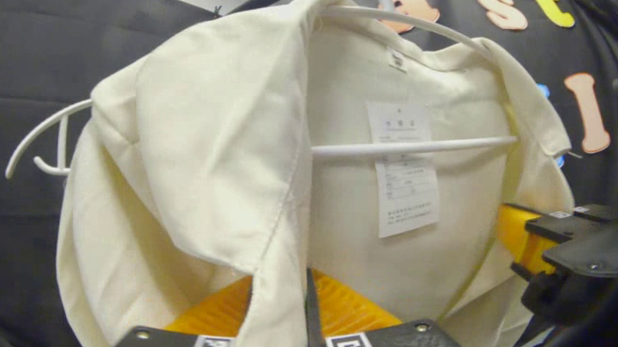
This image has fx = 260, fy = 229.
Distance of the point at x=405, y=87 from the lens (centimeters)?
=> 16.2 cm
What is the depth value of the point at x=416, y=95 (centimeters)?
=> 16.4 cm
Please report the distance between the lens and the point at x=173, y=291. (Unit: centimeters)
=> 10.4 cm
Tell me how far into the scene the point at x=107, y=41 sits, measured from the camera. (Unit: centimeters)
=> 64.0 cm
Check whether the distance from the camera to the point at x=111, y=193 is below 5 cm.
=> no
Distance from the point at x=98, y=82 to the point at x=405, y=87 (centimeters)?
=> 96.8 cm
